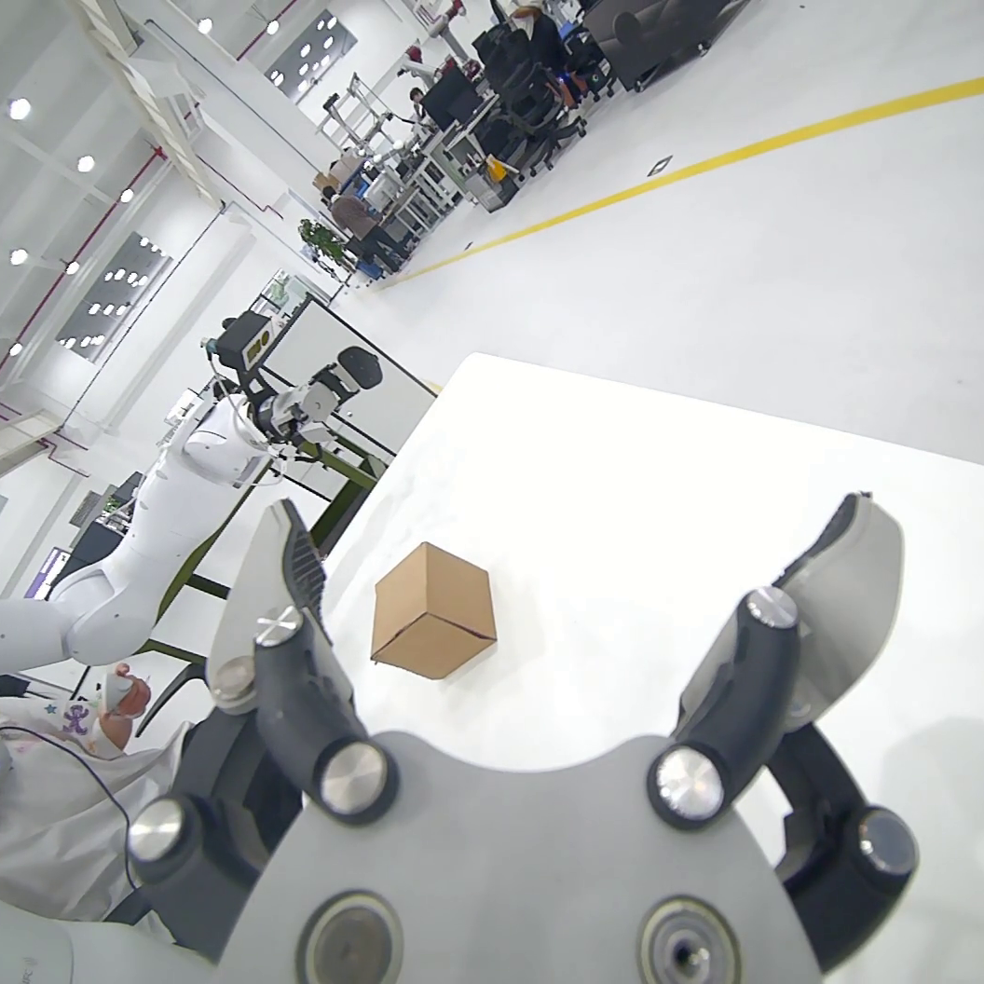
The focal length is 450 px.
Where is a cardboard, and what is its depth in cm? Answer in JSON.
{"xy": [431, 620], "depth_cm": 37.1}
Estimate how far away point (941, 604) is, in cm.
20.5
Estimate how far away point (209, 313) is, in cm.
508.3
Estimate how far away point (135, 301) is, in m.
5.08
